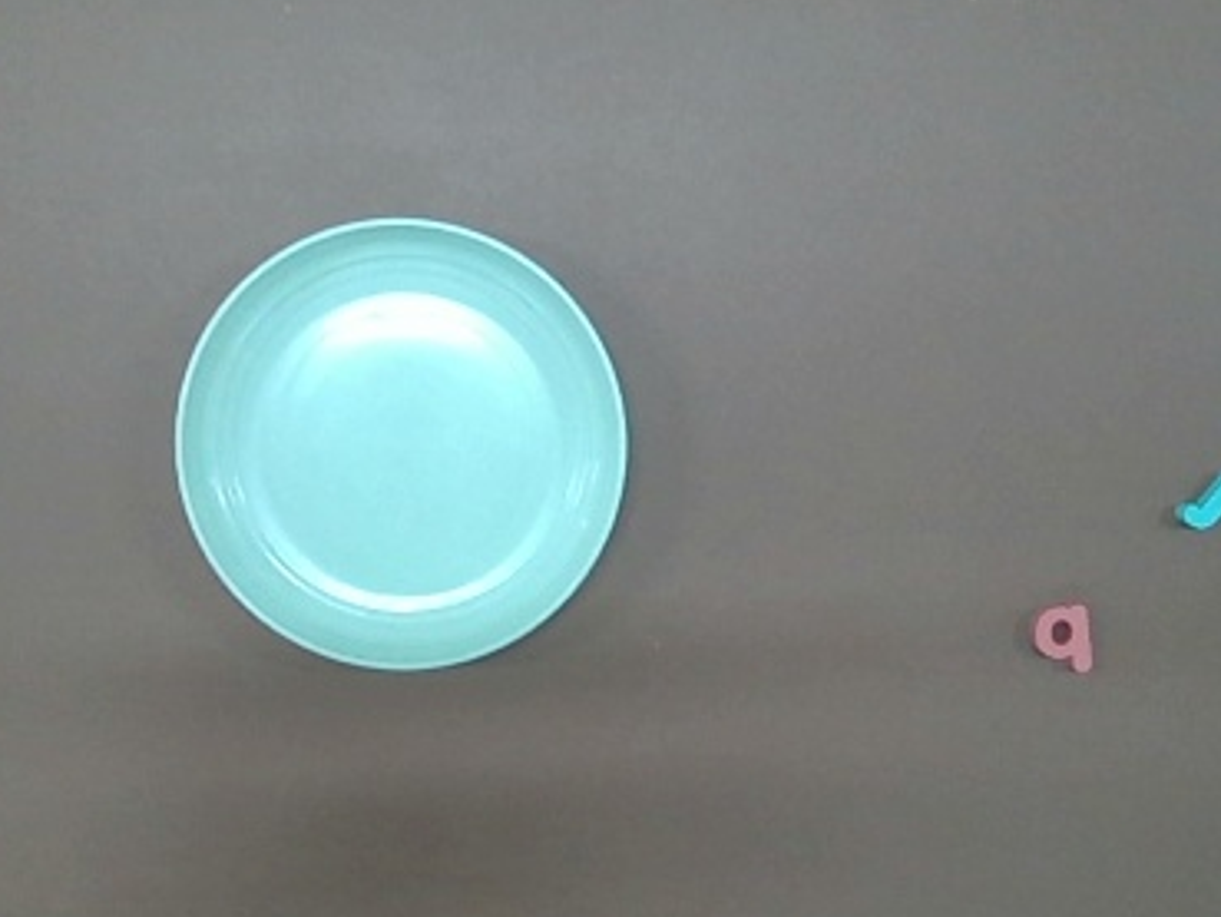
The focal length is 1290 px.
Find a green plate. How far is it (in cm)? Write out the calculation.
Location: (405, 445)
Endpoints: (177, 445), (627, 445)
Apparent span = 627 - 177 = 450 px
Physical span ≈ 19.8 cm
Depth = focal length × physical span / apparent span = 1290 × 19.8 / 450 = 56.8 cm
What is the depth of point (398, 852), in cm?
61.1
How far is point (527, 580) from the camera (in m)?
0.581
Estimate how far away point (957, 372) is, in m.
0.584
